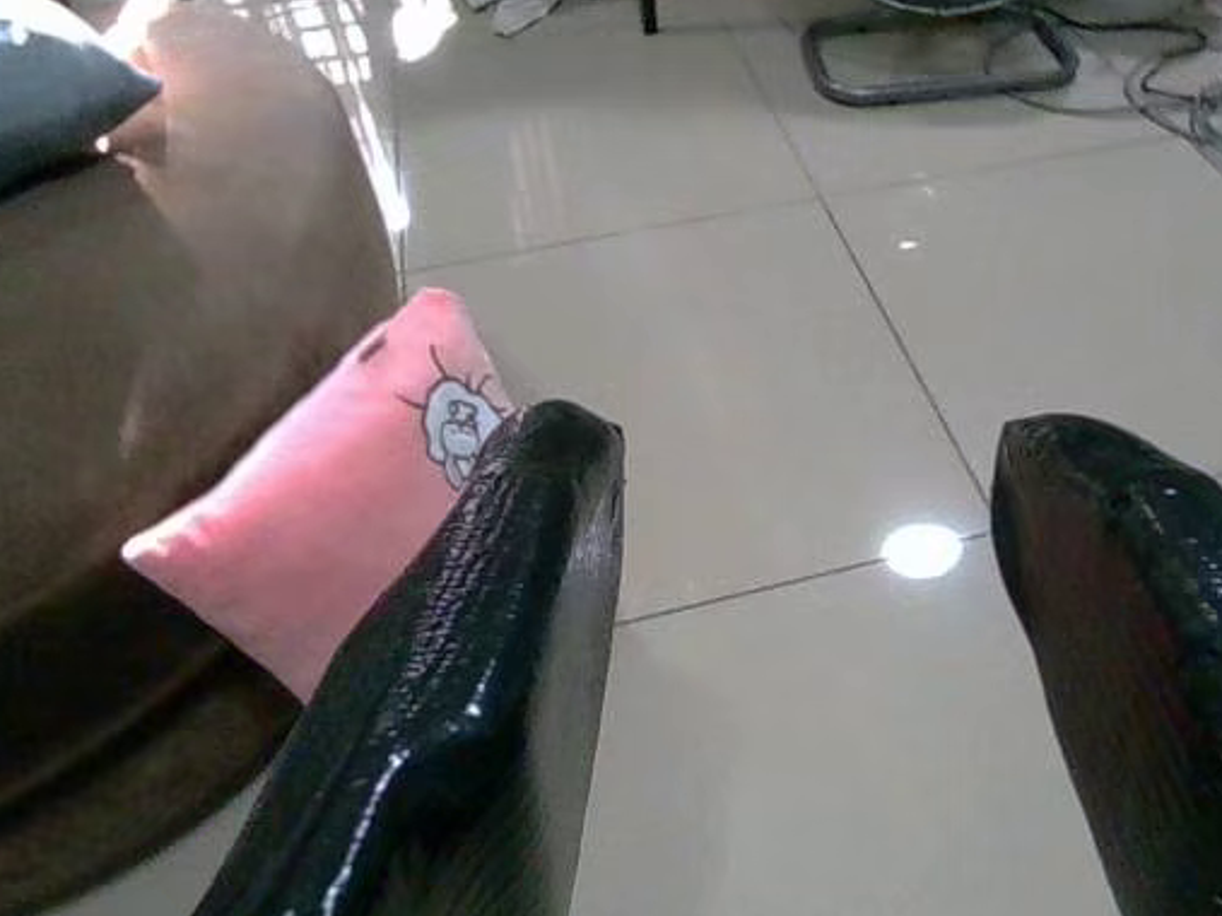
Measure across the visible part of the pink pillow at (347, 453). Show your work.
Real size ~ 25.3 cm
Endpoints: (212, 626), (462, 307)
Size in the image = sqrt((462 - 212)**2 + (626 - 307)**2) = 405 px
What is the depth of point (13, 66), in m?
0.62
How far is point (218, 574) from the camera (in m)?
0.53
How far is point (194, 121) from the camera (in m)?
0.75
